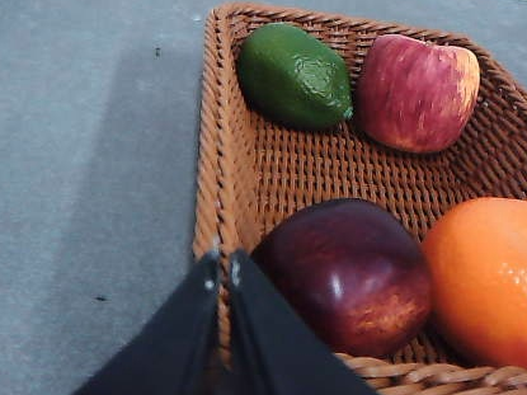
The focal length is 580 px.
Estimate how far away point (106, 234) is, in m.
0.289
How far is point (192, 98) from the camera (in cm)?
41.3
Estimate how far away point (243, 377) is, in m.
0.097
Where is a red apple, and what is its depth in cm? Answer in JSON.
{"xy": [415, 90], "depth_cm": 33.2}
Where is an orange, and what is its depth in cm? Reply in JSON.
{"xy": [525, 282], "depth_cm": 20.8}
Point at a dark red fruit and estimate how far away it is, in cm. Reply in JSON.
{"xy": [352, 274], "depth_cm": 19.8}
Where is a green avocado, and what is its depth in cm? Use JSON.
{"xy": [296, 78], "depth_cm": 34.7}
